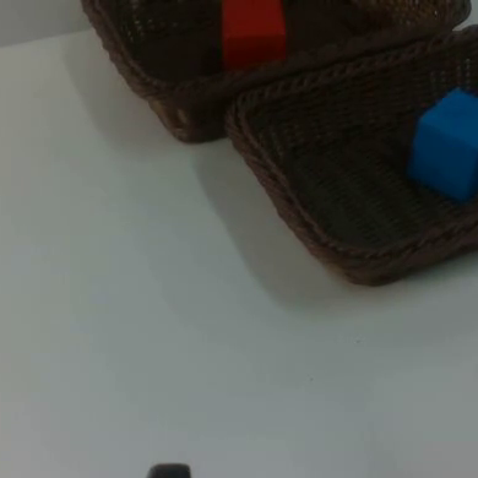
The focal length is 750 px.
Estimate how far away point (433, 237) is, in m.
0.46
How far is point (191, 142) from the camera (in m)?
0.62
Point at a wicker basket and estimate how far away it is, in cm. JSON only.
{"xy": [325, 135], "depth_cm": 58.8}
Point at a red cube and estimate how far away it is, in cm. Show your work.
Pixel: (254, 25)
Edge pixels: (223, 34), (284, 34)
Span in the image = 284 - 223 = 61 px
Actual span: about 4.8 cm
Distance = focal length * actual span / span in the image = 750 * 4.8 / 61 = 59.0 cm
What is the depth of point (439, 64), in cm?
59.0
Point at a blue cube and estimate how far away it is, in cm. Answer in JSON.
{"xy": [465, 134], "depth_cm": 51.6}
